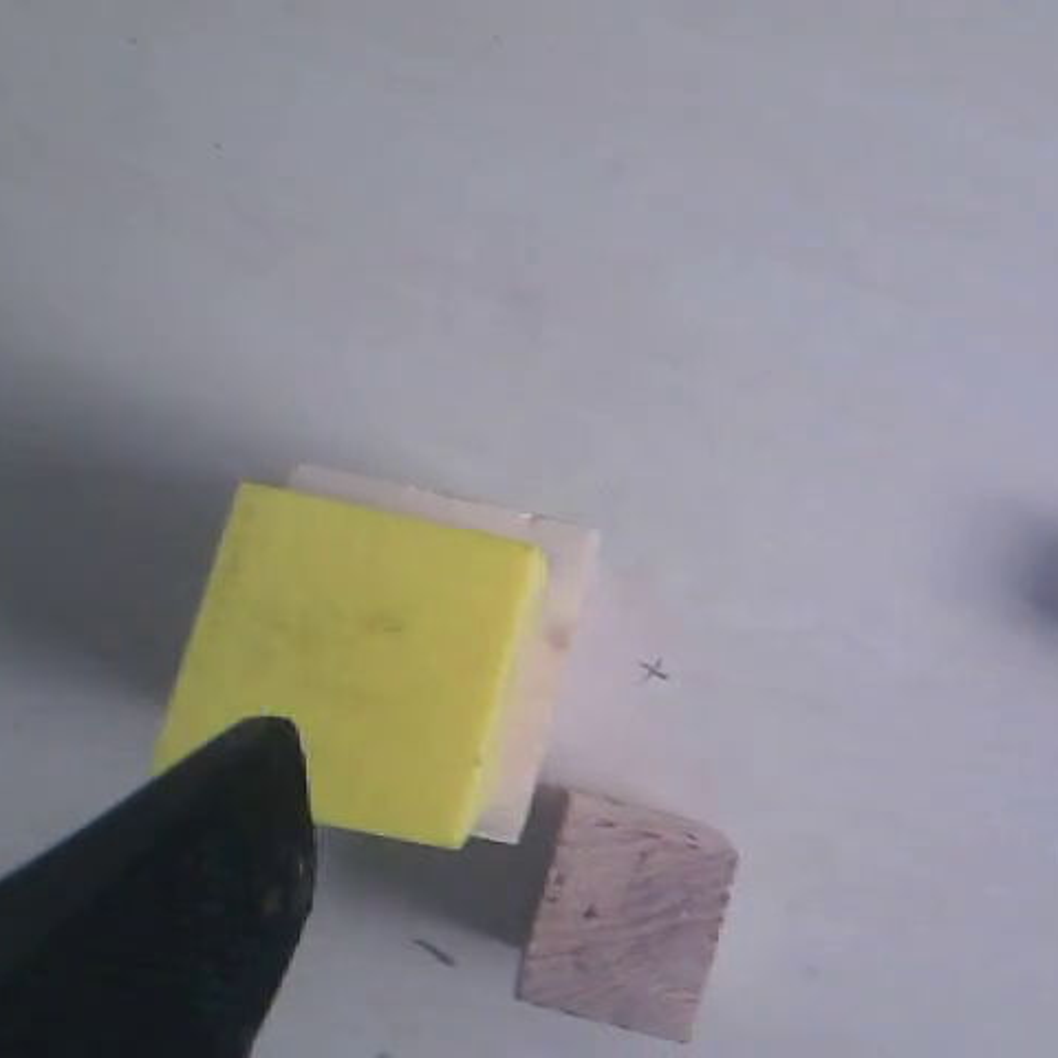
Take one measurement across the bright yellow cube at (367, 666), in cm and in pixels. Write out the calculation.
Physical size ≈ 6.0 cm
Opposite edges: (198, 616), (501, 706)
Apparent size = √((501 − 198)² + (706 − 616)²) = 316 px
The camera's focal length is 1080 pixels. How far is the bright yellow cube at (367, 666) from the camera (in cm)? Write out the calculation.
Distance = focal length × physical size ÷ apparent size = 1080 × 6.0 ÷ 316 = 20.5 cm
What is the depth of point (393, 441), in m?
0.36
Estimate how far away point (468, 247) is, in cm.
36.8
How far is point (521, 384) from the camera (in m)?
0.36
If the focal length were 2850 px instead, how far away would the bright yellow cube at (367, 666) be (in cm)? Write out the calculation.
Distance = focal length × physical size ÷ apparent size = 2850 × 6.0 ÷ 316 = 54.1 cm
